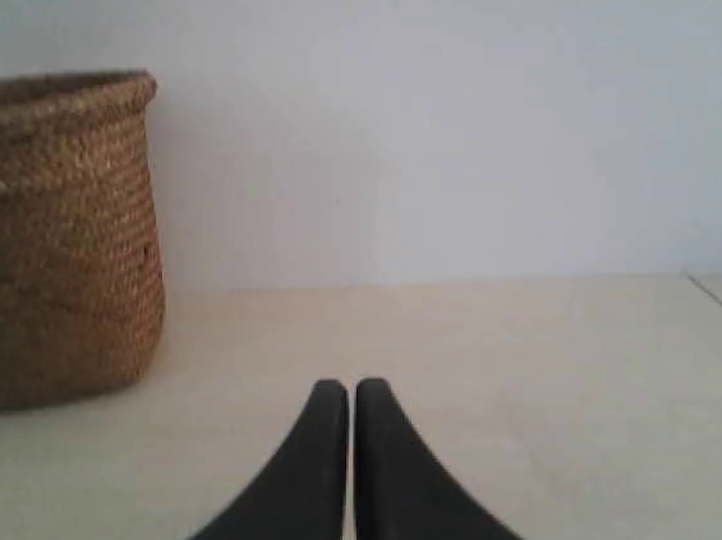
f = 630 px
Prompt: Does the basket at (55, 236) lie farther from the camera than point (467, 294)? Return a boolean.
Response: False

